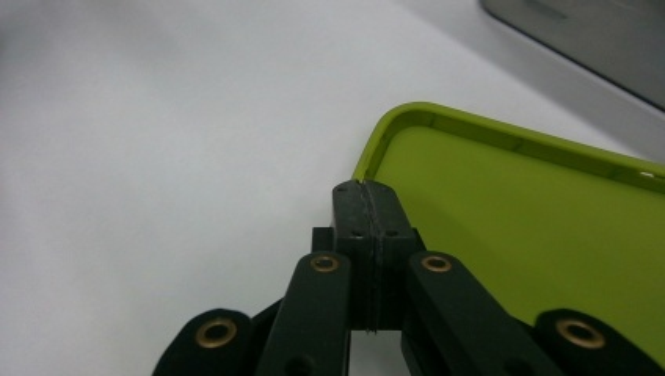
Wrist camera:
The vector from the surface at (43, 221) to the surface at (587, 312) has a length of 0.190 m.
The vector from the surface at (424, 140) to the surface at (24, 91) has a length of 0.196 m.
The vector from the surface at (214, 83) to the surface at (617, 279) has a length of 0.165 m.
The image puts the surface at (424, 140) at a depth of 0.121 m.
